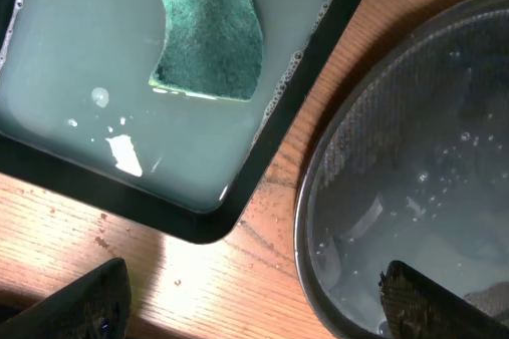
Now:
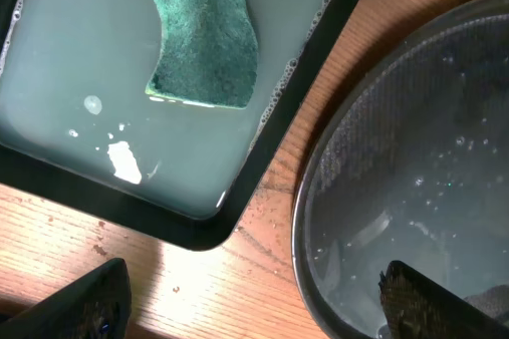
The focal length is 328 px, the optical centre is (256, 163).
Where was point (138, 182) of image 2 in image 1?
[139, 174]
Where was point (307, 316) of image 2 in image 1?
[309, 311]
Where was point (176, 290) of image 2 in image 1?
[177, 283]
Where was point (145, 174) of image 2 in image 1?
[146, 166]
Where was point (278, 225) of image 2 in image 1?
[280, 219]
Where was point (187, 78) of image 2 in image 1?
[191, 70]
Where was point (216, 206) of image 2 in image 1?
[219, 199]
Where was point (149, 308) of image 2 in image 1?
[150, 301]
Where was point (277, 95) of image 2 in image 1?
[282, 88]
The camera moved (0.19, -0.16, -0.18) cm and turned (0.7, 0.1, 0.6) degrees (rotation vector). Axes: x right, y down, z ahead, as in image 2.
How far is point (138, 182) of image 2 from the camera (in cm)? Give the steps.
Same point in image 1: (139, 174)
Lens distortion: small
Corrected for the turn = (139, 174) rotated by (-0.7, -0.1, -0.6) degrees = (138, 179)
Parallax in y = 179 - 182 = -3 px, too small to triangulate
Estimated depth ≈ 24.5 cm
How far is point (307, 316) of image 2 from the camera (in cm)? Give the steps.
Same point in image 1: (309, 311)
Lens distortion: small
Corrected for the turn = (309, 311) rotated by (-0.7, -0.1, -0.6) degrees = (310, 315)
Parallax in x = 310 - 307 = 3 px, too small to triangulate
Estimated depth ≈ 31.2 cm
